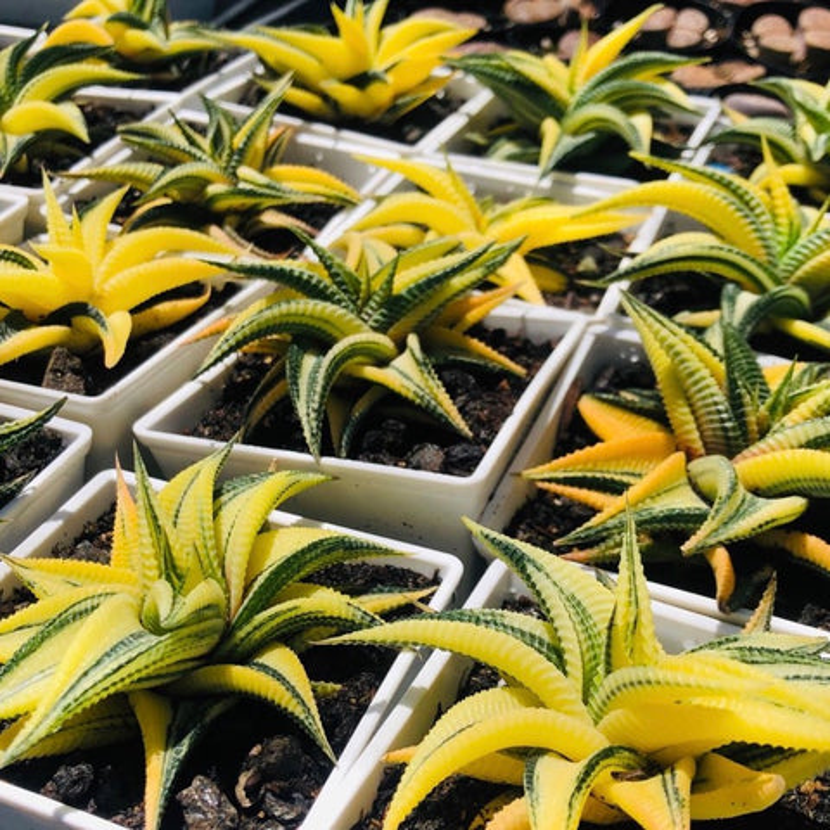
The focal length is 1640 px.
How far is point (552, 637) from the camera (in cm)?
29.2
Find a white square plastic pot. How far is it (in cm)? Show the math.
Pixel: (374, 481)
Edges: (163, 471), (519, 440)
Apparent size = √((519 - 163)² + (471 - 440)²) = 357 px
Real size ≈ 7.6 cm
Distance from the camera = focal length · real size / apparent size = 1640 · 7.6 / 357 = 34.9 cm
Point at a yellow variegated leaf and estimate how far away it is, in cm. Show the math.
Pixel: (251, 521)
Edges: (230, 612), (284, 471)
Apparent size = √((284 - 230)² + (612 - 471)²) = 151 px
Real size ≈ 2.9 cm
Distance from the camera = focal length · real size / apparent size = 1640 · 2.9 / 151 = 31.5 cm
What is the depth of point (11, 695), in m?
0.287
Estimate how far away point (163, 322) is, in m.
0.394
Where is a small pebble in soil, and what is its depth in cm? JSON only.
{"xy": [71, 784], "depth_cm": 29.2}
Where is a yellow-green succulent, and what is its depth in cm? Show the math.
Pixel: (365, 332)
Edges: (203, 367), (507, 294)
Apparent size = √((507 - 203)² + (367 - 294)²) = 313 px
Real size ≈ 6.8 cm
Distance from the camera = focal length · real size / apparent size = 1640 · 6.8 / 313 = 35.6 cm
